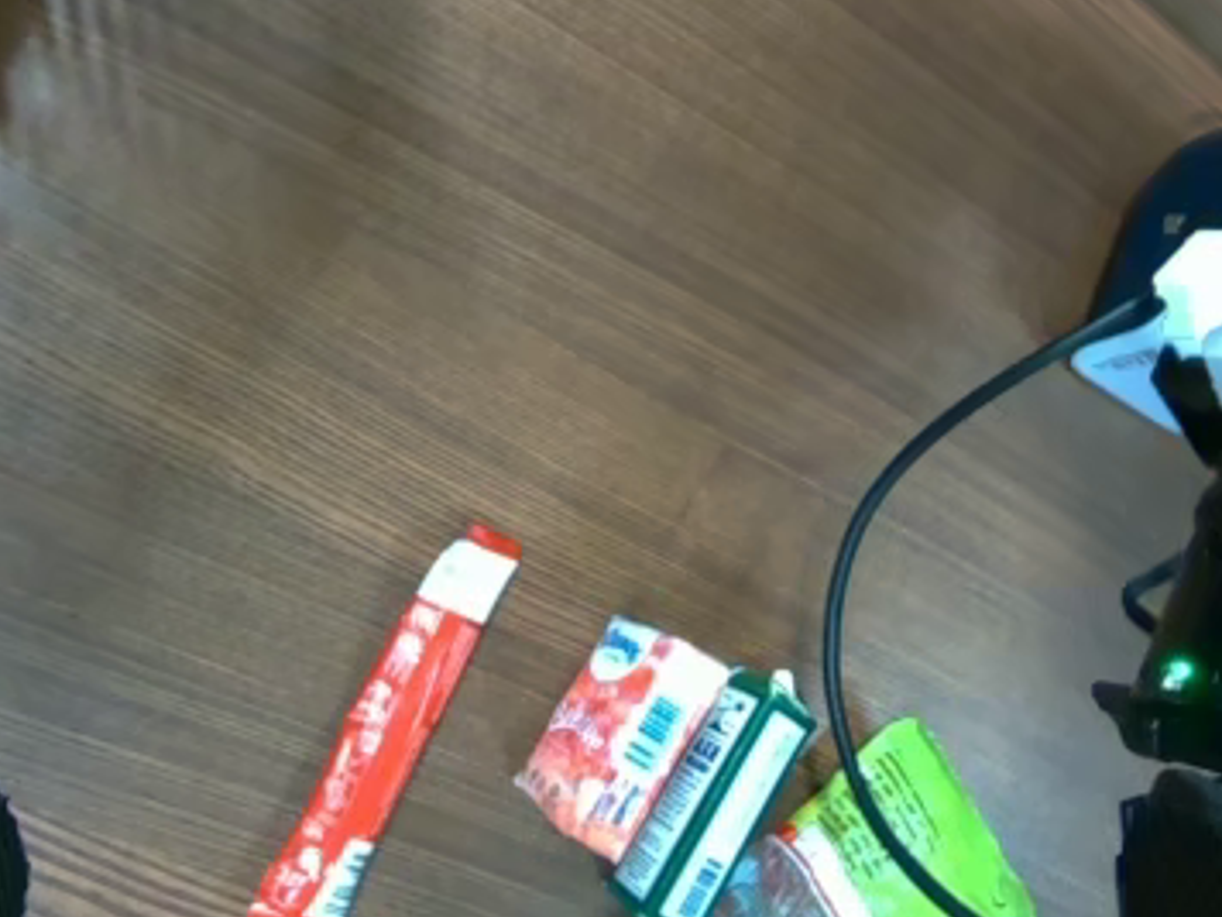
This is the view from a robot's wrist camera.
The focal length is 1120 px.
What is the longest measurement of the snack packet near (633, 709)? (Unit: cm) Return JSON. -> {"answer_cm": 7.2}
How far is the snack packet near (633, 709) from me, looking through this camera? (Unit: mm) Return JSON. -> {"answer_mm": 368}
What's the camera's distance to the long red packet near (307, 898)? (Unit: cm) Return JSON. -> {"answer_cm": 37.3}
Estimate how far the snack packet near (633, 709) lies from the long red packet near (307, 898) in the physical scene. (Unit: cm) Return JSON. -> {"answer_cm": 12.7}
